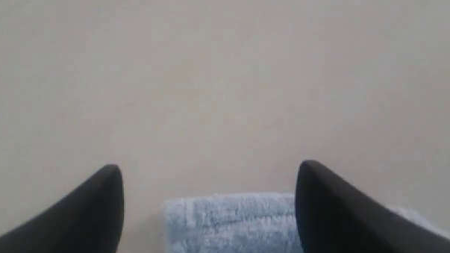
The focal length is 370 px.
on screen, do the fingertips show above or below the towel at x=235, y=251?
above
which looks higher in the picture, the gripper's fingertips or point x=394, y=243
the gripper's fingertips
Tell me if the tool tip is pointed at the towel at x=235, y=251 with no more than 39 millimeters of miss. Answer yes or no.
no
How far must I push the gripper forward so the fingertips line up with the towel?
around 55 millimeters
